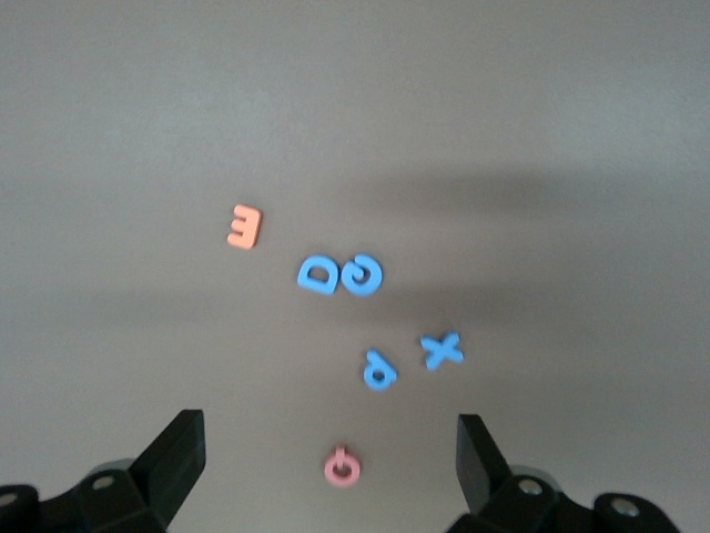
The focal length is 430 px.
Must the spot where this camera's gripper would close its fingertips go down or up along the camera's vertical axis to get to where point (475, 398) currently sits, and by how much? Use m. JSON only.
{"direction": "down", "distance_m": 0.051}

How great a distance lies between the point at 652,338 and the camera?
1.199ft

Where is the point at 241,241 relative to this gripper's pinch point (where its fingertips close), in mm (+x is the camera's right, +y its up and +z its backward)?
(-83, 86, -177)

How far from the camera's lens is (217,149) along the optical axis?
0.331 metres

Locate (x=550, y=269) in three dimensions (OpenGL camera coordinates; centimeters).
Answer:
(15.8, 0.2, -35.2)

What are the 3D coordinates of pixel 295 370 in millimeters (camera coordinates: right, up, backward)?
(-55, -87, -377)

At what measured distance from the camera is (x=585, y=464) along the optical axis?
398 millimetres

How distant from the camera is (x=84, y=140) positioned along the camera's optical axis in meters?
0.331

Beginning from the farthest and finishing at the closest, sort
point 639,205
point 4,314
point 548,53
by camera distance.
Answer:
point 4,314 > point 639,205 > point 548,53

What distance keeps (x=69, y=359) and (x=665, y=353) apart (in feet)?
1.712

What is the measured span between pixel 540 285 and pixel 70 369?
416 mm

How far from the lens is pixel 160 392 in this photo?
38.5 centimetres

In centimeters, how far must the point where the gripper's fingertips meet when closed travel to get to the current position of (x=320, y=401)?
22.8

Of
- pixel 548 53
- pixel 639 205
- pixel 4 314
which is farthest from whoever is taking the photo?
pixel 4 314

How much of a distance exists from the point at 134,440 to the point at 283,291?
0.206 m

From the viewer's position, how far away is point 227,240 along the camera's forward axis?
0.349m

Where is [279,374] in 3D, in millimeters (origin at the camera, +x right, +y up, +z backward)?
(-70, -91, -379)

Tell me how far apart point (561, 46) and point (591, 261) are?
166 mm

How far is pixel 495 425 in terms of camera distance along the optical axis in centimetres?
38.9

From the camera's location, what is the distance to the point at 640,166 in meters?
0.330

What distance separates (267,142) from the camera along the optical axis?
1.081ft

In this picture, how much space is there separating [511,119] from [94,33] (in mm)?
314

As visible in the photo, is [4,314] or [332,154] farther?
[4,314]

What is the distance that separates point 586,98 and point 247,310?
1.027 ft

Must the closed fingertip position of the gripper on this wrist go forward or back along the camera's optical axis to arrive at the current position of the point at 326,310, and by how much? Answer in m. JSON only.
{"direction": "forward", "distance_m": 0.199}
